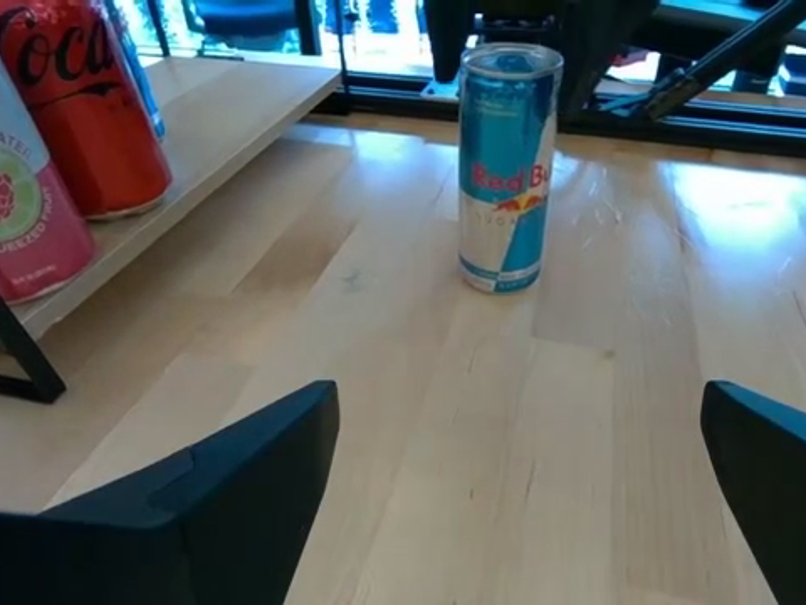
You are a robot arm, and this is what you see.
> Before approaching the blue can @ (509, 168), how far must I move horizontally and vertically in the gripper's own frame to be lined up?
Right: 1.2cm, up: 2.7cm.
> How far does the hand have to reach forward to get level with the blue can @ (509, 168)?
Approx. 19.1cm.
